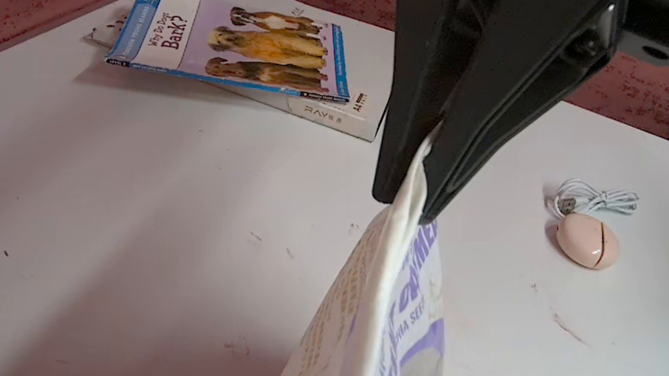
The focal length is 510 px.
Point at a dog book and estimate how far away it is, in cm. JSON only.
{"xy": [188, 35], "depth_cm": 52.2}
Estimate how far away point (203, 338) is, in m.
0.307
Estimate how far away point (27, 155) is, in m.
0.393
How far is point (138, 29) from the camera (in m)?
0.505
